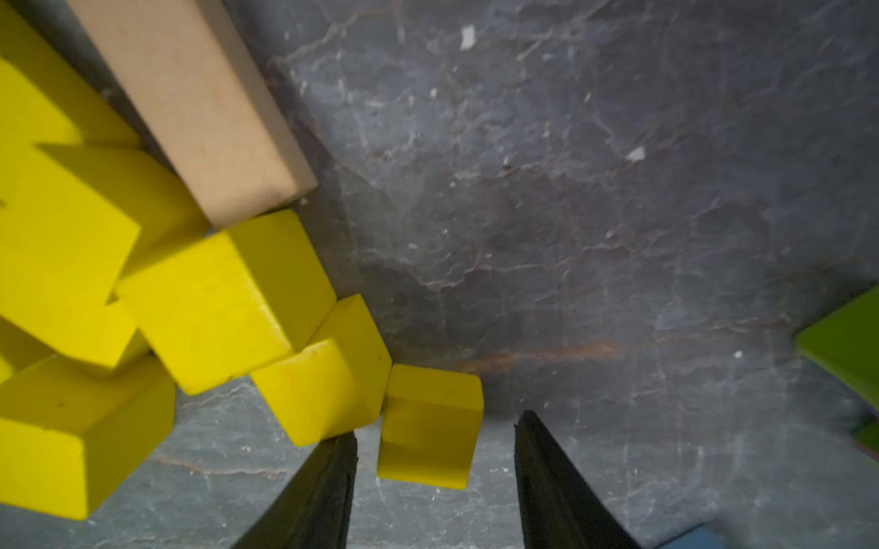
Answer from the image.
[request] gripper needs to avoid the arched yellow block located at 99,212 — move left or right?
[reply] right
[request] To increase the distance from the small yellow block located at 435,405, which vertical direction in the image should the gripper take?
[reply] down
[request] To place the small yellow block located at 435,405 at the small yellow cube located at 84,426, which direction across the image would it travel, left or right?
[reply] left
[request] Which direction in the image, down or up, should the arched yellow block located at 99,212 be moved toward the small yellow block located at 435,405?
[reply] down
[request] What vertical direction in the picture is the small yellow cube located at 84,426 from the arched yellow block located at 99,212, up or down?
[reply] down
